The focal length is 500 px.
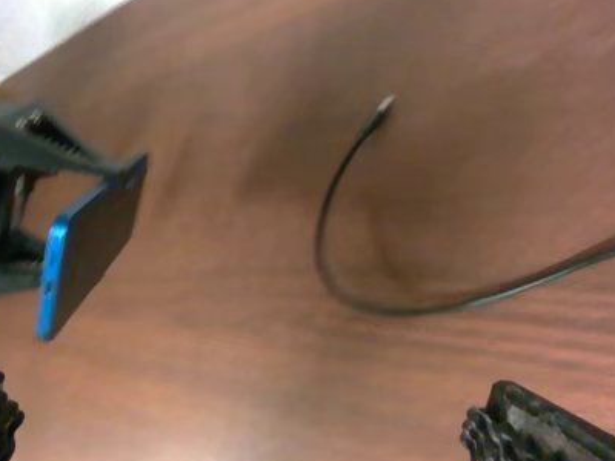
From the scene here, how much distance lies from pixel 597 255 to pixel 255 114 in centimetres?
28.0

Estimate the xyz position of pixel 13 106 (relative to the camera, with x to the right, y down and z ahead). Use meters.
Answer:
(-0.179, -0.075, 0.283)

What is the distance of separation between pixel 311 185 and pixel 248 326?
0.116 metres

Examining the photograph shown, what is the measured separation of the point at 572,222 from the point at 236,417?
0.250m

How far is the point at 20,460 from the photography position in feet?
1.691

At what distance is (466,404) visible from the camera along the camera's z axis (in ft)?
0.904

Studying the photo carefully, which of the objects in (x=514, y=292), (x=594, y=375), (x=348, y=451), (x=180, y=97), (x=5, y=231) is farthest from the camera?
(x=180, y=97)

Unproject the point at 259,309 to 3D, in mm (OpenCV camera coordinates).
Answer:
(-37, 59, 374)

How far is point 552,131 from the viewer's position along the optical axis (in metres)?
0.287

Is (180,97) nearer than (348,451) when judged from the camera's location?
No

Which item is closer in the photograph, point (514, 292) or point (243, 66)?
point (514, 292)

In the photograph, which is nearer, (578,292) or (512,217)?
(578,292)

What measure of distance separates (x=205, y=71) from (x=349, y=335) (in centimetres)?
31.5

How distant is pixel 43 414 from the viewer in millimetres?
510

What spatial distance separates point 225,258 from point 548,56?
26.4cm

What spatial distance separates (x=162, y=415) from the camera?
0.405 meters

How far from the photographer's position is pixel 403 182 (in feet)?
1.090

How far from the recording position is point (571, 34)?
0.295 meters

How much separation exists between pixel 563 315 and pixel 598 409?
0.044m

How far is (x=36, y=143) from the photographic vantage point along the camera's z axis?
0.265 meters

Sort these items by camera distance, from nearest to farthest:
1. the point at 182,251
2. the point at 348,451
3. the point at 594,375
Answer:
the point at 594,375
the point at 348,451
the point at 182,251

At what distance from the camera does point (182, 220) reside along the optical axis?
1.495ft

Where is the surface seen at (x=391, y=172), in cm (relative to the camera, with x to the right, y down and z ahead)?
(5.4, -3.8, 33.9)
